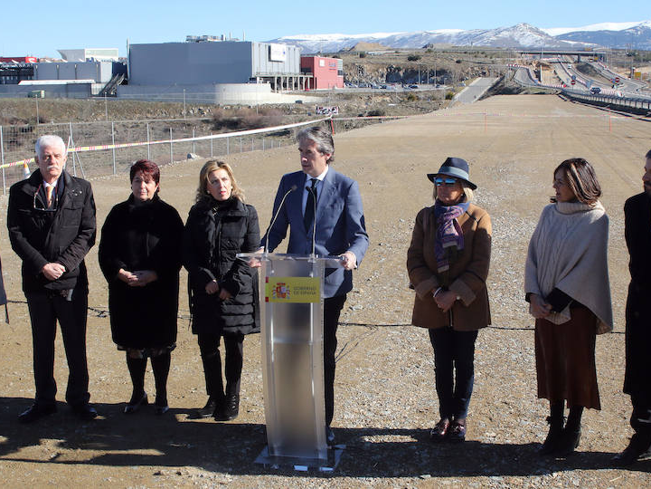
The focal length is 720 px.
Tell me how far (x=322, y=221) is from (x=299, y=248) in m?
0.22

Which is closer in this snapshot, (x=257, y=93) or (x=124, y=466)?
(x=124, y=466)

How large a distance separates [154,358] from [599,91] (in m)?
80.1

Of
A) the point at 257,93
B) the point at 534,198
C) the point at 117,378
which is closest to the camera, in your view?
the point at 117,378

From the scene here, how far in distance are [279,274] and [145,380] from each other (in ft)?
7.61

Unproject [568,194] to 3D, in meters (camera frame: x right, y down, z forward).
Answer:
(1.41, -0.29, 4.17)

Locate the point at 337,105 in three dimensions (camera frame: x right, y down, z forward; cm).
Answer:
(115, -1312, 6800)

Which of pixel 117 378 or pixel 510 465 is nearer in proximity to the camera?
pixel 510 465

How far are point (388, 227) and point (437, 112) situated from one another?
39346 millimetres

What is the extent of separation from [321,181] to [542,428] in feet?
7.18

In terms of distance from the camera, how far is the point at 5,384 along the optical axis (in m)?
5.59

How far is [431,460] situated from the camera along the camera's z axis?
4.34m

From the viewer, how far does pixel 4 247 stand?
34.1 ft

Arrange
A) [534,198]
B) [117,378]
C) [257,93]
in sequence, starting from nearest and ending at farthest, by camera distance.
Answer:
[117,378] < [534,198] < [257,93]

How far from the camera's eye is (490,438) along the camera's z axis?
15.1 feet

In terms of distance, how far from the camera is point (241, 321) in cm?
465

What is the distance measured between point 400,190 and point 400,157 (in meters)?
6.26

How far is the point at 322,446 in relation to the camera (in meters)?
4.24

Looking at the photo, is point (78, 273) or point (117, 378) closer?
point (78, 273)

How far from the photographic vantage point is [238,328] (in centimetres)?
465

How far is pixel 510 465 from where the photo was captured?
4.26 meters

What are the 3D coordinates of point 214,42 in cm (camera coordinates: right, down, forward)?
(-1200, -2189, 7789)

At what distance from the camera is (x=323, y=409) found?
13.6 ft
